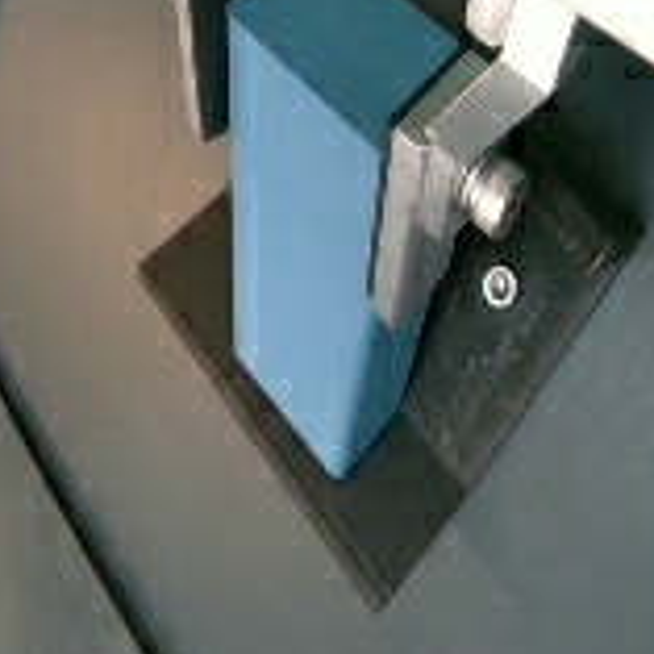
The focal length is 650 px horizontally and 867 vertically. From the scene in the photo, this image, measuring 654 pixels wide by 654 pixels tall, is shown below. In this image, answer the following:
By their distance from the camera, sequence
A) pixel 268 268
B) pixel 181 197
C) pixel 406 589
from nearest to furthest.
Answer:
pixel 268 268 → pixel 406 589 → pixel 181 197

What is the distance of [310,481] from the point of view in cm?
20.4

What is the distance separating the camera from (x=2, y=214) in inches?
12.64

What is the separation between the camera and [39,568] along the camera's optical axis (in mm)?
293

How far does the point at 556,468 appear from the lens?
20.1 centimetres

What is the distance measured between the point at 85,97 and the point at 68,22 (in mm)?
28

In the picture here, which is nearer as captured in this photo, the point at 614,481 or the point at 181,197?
the point at 614,481

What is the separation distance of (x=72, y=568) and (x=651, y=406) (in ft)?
0.798

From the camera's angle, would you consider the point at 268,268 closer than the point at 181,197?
Yes

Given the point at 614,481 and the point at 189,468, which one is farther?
the point at 189,468

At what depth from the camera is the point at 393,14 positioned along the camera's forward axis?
0.134 meters

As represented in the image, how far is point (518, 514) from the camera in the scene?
0.680 ft

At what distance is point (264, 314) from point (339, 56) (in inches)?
2.59

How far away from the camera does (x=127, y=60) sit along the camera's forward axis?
270 mm

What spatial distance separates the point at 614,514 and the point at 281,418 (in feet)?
0.331

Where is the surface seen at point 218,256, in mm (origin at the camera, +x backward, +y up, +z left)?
(-232, 19, 39)

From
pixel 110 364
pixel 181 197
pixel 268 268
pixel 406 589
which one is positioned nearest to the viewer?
pixel 268 268

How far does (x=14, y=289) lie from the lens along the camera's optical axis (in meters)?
0.321

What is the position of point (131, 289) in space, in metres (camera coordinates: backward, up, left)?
(-0.280, 0.012, 0.086)

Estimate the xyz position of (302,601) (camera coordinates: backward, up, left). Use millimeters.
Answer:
(-250, -79, 10)

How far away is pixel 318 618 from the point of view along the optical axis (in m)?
0.247

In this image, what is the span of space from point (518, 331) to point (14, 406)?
0.846ft

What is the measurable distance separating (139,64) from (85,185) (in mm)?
52
